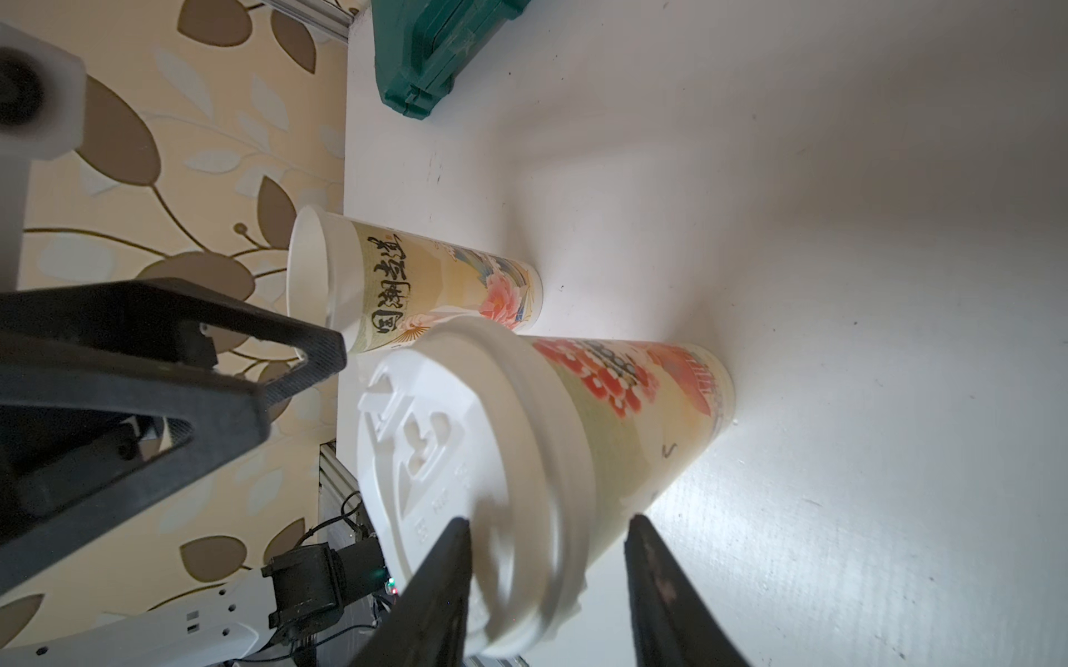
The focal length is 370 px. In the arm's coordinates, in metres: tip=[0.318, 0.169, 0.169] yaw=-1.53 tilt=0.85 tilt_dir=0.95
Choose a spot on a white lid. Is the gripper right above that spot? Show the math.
White lid: pixel (469, 436)
Where the gripper would land: (545, 539)
Offset right in the picture ≈ -0.011 m
Offset up in the picture ≈ 0.024 m
Picture right, in the arm's axes = (cos(yaw), sin(yaw)) = (cos(-1.53), sin(-1.53)) = (0.041, -0.999)
Picture up, in the arm's axes = (-sin(yaw), cos(yaw)) = (0.999, 0.041)
Move = offset right × picture right + offset up × picture up = -0.011 × (0.041, -0.999) + 0.024 × (0.999, 0.041) = (0.024, 0.012) m
Goal = tip + move = (0.318, 0.169) + (0.024, 0.012) = (0.342, 0.181) m
Length of the move = √(0.024² + 0.012²) = 0.027 m
Lined up (within 0.02 m)? 0.027 ≥ 0.02, so no
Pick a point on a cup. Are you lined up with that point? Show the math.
Cup: pixel (376, 283)
Where the gripper would land: (545, 539)
Offset right in the picture ≈ -0.149 m
Offset up in the picture ≈ 0.074 m
Picture right, in the arm's axes = (cos(yaw), sin(yaw)) = (cos(-1.53), sin(-1.53)) = (0.041, -0.999)
Picture up, in the arm's axes = (-sin(yaw), cos(yaw)) = (0.999, 0.041)
Move = offset right × picture right + offset up × picture up = -0.149 × (0.041, -0.999) + 0.074 × (0.999, 0.041) = (0.068, 0.152) m
Goal = tip + move = (0.318, 0.169) + (0.068, 0.152) = (0.386, 0.321) m
Length of the move = √(0.068² + 0.152²) = 0.167 m
Lined up (within 0.02 m)? 0.167 ≥ 0.02, so no
